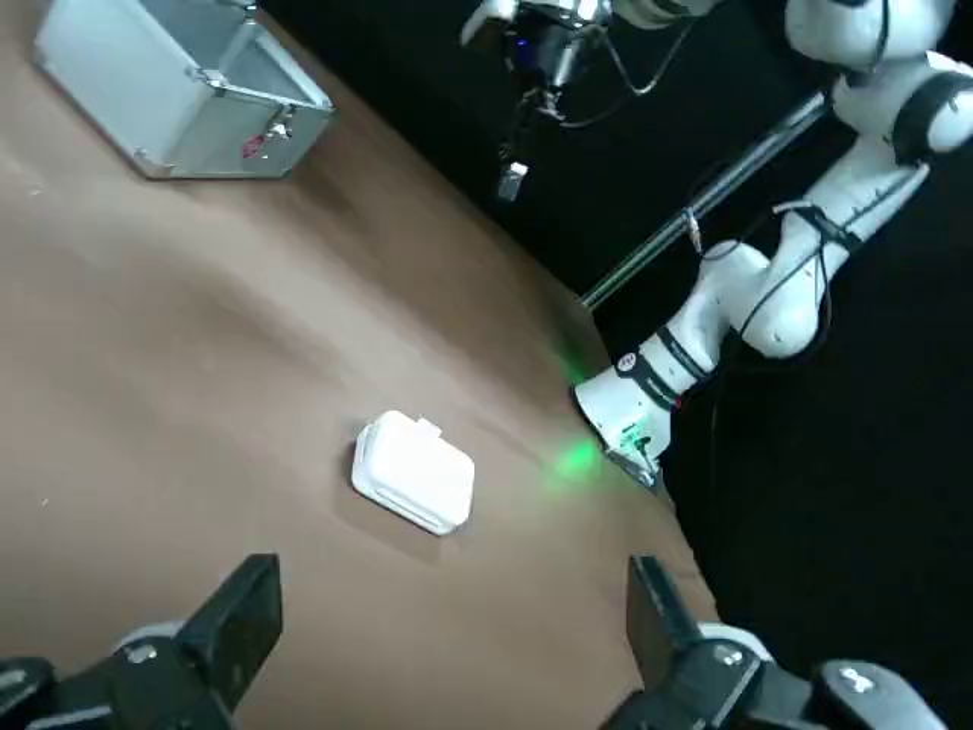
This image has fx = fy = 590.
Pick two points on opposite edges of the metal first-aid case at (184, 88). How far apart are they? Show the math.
True size ≈ 26.7 cm
Edges: (64, 88), (320, 88)
Apparent size = 320 − 64 = 256 px
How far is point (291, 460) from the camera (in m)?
0.468
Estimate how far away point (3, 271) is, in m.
0.389
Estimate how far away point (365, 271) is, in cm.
78.6
